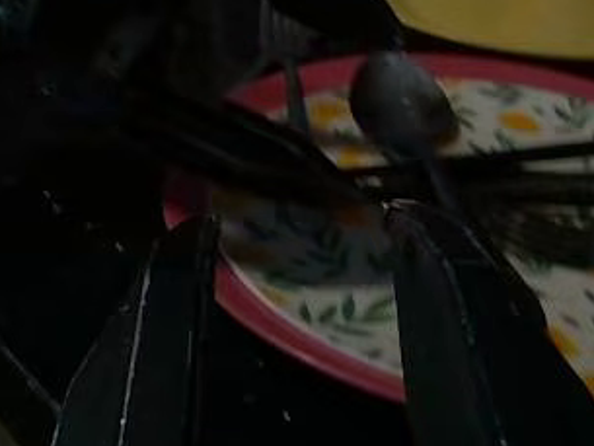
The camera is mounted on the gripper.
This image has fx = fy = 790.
does the spot at (168, 376) sit closer to the lens than the spot at (285, 199) does
Yes or no?
yes
I need the actual distance from the spot at (343, 351) to the spot at (168, 376), not the on-screen one. Round it.
approximately 0.14 metres
What is the Euclidean distance between the spot at (374, 343) and the spot at (285, 199)? Round it.
approximately 0.07 metres
Tell me the distance from the camera to the spot at (411, 347). Round it.
approximately 0.10 metres
How far is the spot at (374, 343) beyond the spot at (439, 242) as seen from the camera? Round it.
approximately 0.13 metres
